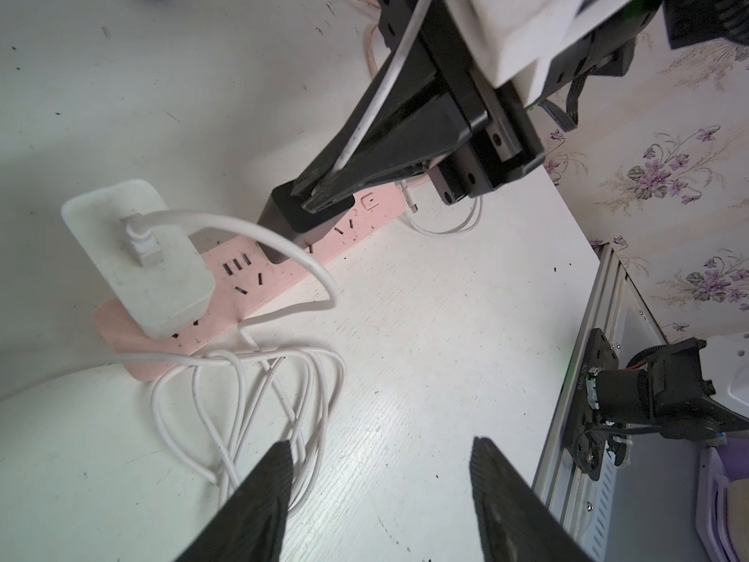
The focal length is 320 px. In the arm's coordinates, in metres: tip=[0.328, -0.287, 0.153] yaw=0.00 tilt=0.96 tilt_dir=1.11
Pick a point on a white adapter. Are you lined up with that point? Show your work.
White adapter: pixel (163, 289)
Where the gripper would land if it went straight down: (270, 427)
Gap right in the image ≈ -0.068 m
Gap up in the image ≈ 0.054 m
Image right, in the arm's axes = (cos(yaw), sin(yaw)) = (cos(0.00), sin(0.00)) = (1.000, 0.000)
Image up, in the arm's axes = (-sin(yaw), cos(yaw)) = (0.000, 1.000)
Move = gap right * image right + gap up * image up = -0.068 * (1.000, 0.000) + 0.054 * (0.000, 1.000) = (-0.068, 0.054) m
New position = tip + move = (0.328, -0.287) + (-0.068, 0.054) = (0.260, -0.233) m
Length of the move = sqrt((-0.068)^2 + 0.054^2) = 0.087 m
Lined up (within 0.02 m)? 0.087 >= 0.02, so no
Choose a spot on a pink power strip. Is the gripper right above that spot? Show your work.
Pink power strip: pixel (251, 279)
Where the gripper would land if it went straight down: (270, 427)
Gap right in the image ≈ -0.029 m
Gap up in the image ≈ 0.083 m
Image right, in the arm's axes = (cos(yaw), sin(yaw)) = (cos(0.00), sin(0.00)) = (1.000, 0.000)
Image up, in the arm's axes = (-sin(yaw), cos(yaw)) = (0.000, 1.000)
Move = gap right * image right + gap up * image up = -0.029 * (1.000, 0.000) + 0.083 * (0.000, 1.000) = (-0.029, 0.083) m
New position = tip + move = (0.328, -0.287) + (-0.029, 0.083) = (0.299, -0.204) m
Length of the move = sqrt((-0.029)^2 + 0.083^2) = 0.088 m
Lined up (within 0.02 m)? 0.088 >= 0.02, so no
